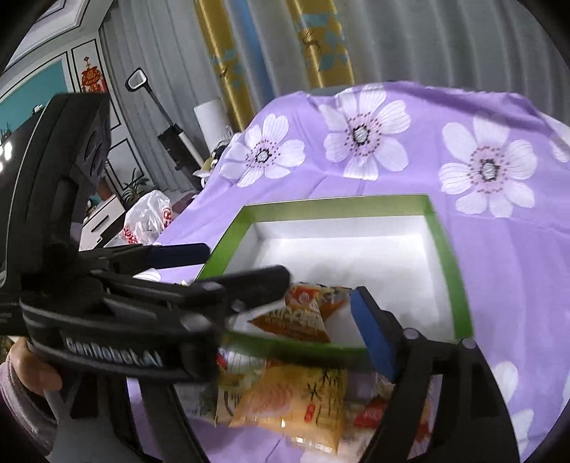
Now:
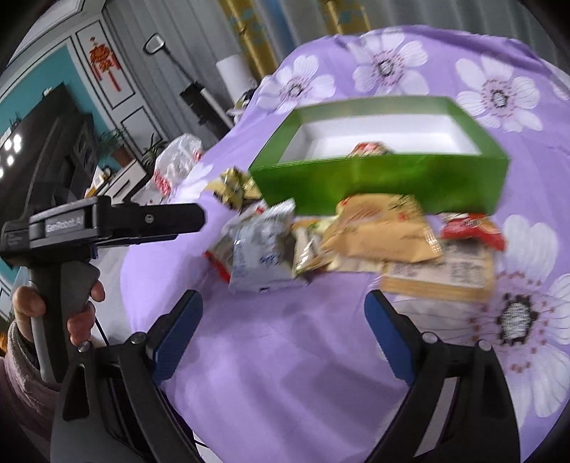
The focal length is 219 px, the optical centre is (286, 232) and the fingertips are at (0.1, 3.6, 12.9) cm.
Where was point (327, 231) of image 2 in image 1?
[244, 397]
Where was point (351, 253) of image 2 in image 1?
[260, 425]
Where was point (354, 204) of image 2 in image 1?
[270, 382]
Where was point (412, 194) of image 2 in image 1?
[338, 369]
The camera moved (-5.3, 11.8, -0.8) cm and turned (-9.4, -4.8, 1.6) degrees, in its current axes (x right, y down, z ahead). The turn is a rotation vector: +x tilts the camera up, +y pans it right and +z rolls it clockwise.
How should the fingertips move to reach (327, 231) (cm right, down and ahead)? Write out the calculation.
Same point in image 1: (244, 397)
Lens distortion: too large to triangulate
Estimated depth ≈ 17.4 cm
Right of the camera = (x - centre x) * depth / focal length = (327 - 286) * 17.4 / 219 = 3.3 cm
Down from the camera = (y - centre y) * depth / focal length = (231 - 232) * 17.4 / 219 = -0.1 cm
From the fingertips = (right, down, depth) - fingertips = (3.3, -0.1, 17.4) - (0.1, 3.6, 12.9) = (3.2, -3.7, 4.5) cm
Between the fingers? no
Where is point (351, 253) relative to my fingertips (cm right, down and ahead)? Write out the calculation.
Same point in image 1: (260, 425)
Lens distortion: too large to triangulate
Estimated depth ≈ 15.1 cm
Right of the camera ≈ 4.7 cm
Down from the camera ≈ 1.4 cm
From the fingertips = (right, down, depth) - fingertips = (4.7, 1.4, 15.1) - (0.1, 3.6, 12.9) = (4.6, -2.2, 2.2) cm
Between the fingers? no
